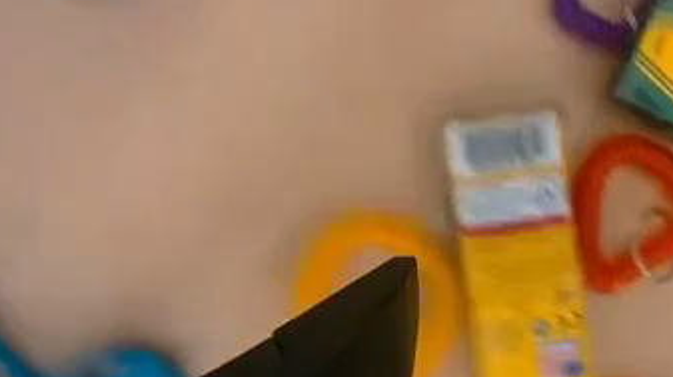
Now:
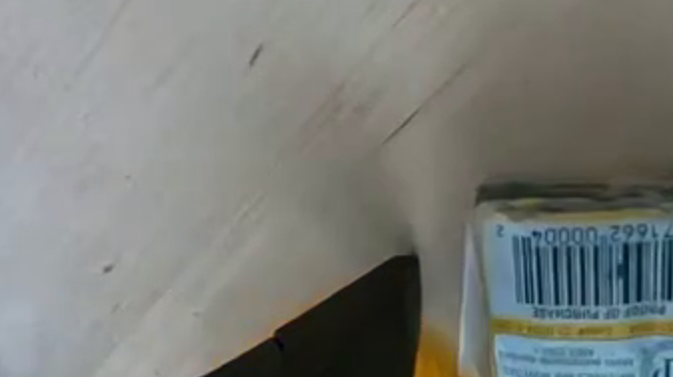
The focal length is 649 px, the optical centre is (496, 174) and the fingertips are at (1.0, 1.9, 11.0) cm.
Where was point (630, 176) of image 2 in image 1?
[512, 107]
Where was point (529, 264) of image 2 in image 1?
[472, 145]
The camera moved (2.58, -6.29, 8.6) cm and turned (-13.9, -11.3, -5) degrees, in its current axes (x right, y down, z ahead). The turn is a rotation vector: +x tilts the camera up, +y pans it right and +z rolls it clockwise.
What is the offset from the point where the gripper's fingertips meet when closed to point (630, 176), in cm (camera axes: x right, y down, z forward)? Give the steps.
Same point in image 1: (512, 107)
Lens distortion: small
With the camera's turn undone = (512, 107) rotated by (13.9, 11.3, 5) degrees = (661, -56)
Disparity in y = -56 − 176 = -232 px
Pixels from centre = -56 − 174 = -230 px
Depth = (focal length × move down − pixels from centre × move ahead) / disparity = (649 × (-6.29) − (-230) × 8.6) / (-232) = (-4082.21 − (-1978)) / (-232) = -2104.21 / (-232) = 9.1 cm
Right of the camera = (x − centre x) × depth / focal length = (630 − 496) × 9.1 / 649 = 1.9 cm
Down from the camera = (y − centre y) × depth / focal length = (176 − 174) × 9.1 / 649 = 0.0 cm
Offset = (right, down, depth) − fingertips = (1.9, 0.0, 9.1) − (1.0, 1.9, 11.0) = (0.9, -1.9, -1.9) cm
Between the fingers? no
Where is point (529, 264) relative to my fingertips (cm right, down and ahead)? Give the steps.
Same point in image 1: (472, 145)
Lens distortion: small
With the camera's turn undone = (472, 145) rotated by (13.9, 11.3, 5) degrees = (613, -16)
Disparity in y = -16 − 264 = -280 px
Pixels from centre = -16 − 174 = -190 px
Depth = (focal length × move down − pixels from centre × move ahead) / disparity = (649 × (-6.29) − (-190) × 8.6) / (-280) = (-4082.21 − (-1634)) / (-280) = -2448.21 / (-280) = 8.7 cm
Right of the camera = (x − centre x) × depth / focal length = (529 − 496) × 8.7 / 649 = 0.4 cm
Down from the camera = (y − centre y) × depth / focal length = (264 − 174) × 8.7 / 649 = 1.2 cm
Offset = (right, down, depth) − fingertips = (0.4, 1.2, 8.7) − (1.0, 1.9, 11.0) = (-0.6, -0.7, -2.3) cm
Between the fingers? maybe
